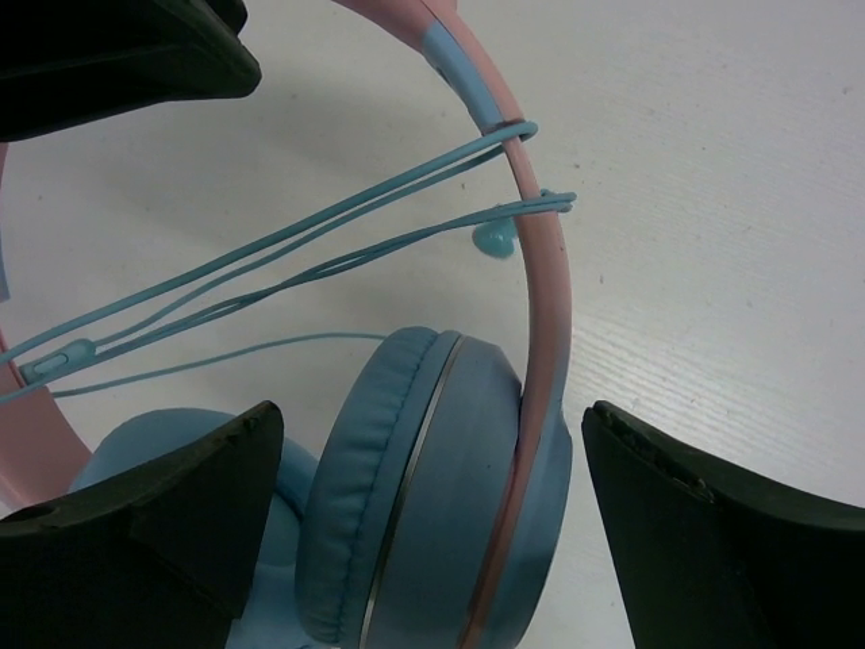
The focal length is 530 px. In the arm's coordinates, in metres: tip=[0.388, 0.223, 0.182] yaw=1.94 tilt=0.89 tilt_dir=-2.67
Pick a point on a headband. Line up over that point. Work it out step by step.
Headband: at (541, 299)
Spot straight below the gripper: (431, 411)
Gap right in the picture ≈ 0.029 m
Gap up in the picture ≈ 0.027 m
Picture right, in the arm's axes = (cos(yaw), sin(yaw)) = (cos(1.94), sin(1.94)) = (-0.361, 0.933)
Picture up, in the arm's axes = (-sin(yaw), cos(yaw)) = (-0.933, -0.361)
Move = gap right × picture right + gap up × picture up = 0.029 × (-0.361, 0.933) + 0.027 × (-0.933, -0.361) = (-0.036, 0.017) m
New position = tip + move = (0.388, 0.223) + (-0.036, 0.017) = (0.352, 0.240) m
Distance to move = √((-0.036)² + 0.017²) = 0.040 m
Lined up before moving (within 0.02 m)? 0.040 ≥ 0.02, so no
